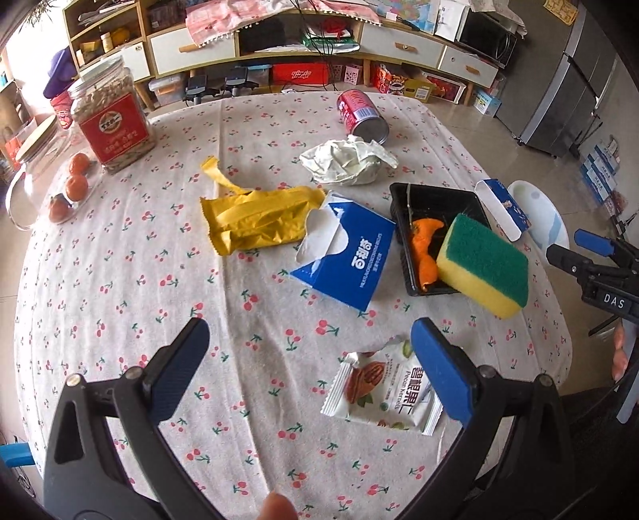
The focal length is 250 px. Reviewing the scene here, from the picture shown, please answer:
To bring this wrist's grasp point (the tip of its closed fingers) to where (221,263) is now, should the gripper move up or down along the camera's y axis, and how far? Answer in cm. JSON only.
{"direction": "up", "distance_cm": 2.5}

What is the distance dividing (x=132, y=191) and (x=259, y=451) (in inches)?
11.85

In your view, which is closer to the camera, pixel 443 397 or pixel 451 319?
pixel 443 397

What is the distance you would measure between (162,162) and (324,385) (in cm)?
30.8

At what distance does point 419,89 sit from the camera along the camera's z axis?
977mm

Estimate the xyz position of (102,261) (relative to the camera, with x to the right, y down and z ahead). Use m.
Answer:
(-0.220, 0.010, 0.192)

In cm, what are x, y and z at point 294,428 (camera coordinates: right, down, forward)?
(-1.1, 12.9, 14.6)

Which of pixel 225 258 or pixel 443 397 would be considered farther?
pixel 225 258

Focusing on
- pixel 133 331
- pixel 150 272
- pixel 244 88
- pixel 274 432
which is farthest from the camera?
pixel 244 88

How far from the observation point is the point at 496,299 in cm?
14.6

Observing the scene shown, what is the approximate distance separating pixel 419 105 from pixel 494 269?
40.3 cm

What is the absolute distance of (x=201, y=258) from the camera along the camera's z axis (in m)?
0.204

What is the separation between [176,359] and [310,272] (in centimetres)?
12.5

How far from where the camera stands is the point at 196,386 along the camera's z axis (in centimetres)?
15.2

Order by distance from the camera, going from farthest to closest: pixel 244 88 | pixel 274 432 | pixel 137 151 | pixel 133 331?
pixel 244 88 → pixel 137 151 → pixel 133 331 → pixel 274 432

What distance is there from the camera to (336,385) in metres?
0.151

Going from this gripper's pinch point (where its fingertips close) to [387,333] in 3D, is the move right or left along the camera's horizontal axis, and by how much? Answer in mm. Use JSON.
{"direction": "right", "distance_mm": 65}

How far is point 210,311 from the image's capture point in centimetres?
18.2

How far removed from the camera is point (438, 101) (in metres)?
1.114

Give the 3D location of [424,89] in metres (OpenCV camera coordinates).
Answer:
(0.602, -0.847, 0.976)

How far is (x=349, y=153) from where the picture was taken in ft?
0.736

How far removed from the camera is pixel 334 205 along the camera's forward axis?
223 mm

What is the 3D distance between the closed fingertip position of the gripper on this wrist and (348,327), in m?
0.072

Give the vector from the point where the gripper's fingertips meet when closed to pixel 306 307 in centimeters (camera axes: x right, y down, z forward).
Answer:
(-0.2, 1.0, 6.5)

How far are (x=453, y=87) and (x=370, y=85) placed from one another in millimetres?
560

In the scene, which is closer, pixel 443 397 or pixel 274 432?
pixel 443 397

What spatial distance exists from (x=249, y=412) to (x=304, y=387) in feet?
0.150
